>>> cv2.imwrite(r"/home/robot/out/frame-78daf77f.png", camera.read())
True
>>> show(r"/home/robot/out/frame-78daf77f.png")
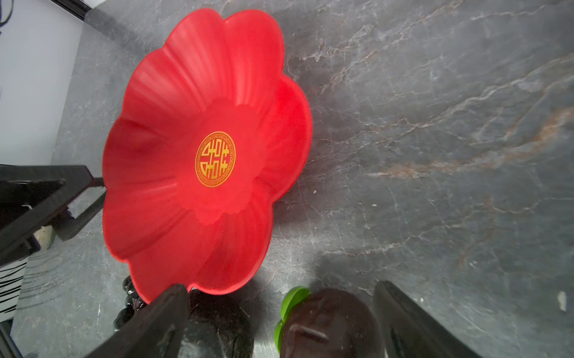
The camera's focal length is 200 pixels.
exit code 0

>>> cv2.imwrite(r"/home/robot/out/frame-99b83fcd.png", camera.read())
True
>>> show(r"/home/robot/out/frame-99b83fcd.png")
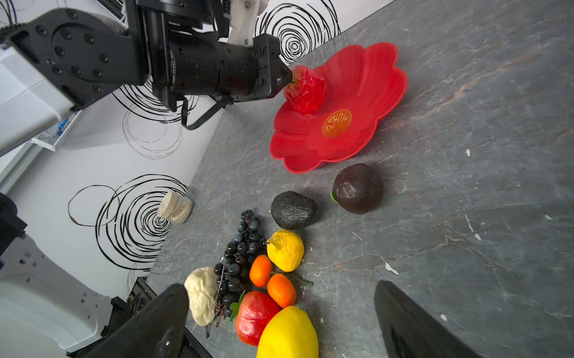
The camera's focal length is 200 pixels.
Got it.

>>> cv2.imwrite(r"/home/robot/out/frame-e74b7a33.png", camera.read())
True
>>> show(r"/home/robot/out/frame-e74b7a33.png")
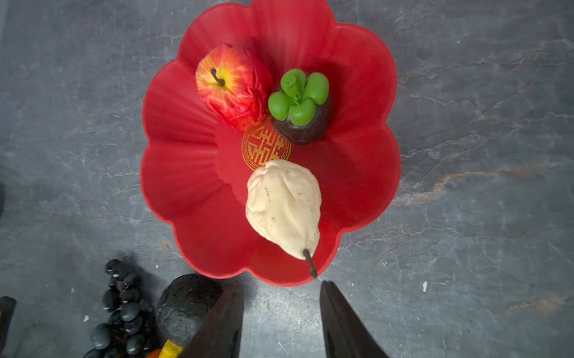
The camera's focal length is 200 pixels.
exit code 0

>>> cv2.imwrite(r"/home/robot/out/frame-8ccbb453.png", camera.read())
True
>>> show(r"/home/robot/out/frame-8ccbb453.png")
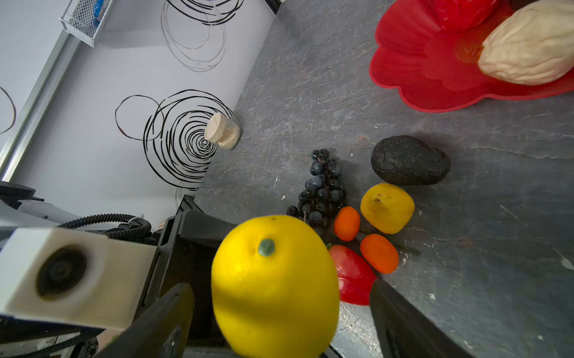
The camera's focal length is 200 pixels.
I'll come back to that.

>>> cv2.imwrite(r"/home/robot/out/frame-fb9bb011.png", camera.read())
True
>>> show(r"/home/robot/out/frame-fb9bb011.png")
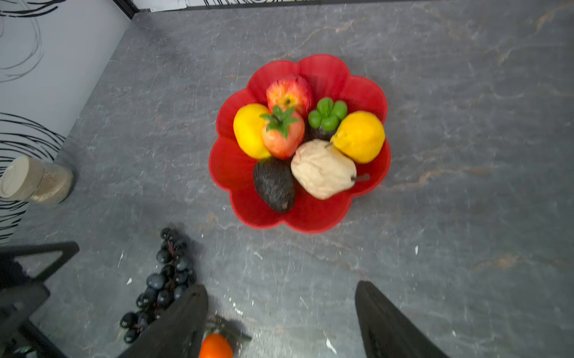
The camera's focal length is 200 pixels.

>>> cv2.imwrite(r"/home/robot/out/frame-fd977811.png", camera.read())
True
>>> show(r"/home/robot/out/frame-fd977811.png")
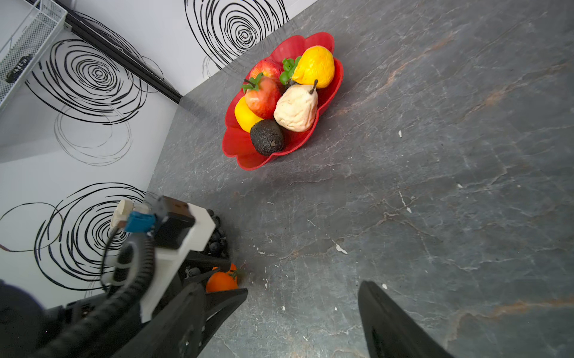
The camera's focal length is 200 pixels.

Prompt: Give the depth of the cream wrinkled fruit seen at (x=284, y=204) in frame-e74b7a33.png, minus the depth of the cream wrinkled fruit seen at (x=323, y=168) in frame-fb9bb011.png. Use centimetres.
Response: -8.7 cm

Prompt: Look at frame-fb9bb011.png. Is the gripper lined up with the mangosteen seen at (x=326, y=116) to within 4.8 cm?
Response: No

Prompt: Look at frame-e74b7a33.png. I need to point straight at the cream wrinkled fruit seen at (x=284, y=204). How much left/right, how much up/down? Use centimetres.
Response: 0.4 cm right and 0.5 cm up

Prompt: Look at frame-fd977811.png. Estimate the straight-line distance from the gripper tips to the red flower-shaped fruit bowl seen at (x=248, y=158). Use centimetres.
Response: About 27.2 cm

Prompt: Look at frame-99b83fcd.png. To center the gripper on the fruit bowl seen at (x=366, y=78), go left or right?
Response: Right

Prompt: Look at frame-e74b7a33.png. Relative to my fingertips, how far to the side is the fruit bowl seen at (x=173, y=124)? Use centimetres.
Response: 11.8 cm left

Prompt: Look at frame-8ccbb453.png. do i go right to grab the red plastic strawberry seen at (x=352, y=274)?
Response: Yes

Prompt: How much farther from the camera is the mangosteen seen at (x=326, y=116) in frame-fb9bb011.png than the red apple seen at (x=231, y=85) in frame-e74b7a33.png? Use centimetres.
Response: 9.0 cm

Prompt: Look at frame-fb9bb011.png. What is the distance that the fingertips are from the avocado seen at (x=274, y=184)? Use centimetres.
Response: About 16.3 cm

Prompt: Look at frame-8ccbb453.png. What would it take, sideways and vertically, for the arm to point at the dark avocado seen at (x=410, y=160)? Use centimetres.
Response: 14.4 cm right and 0.4 cm up

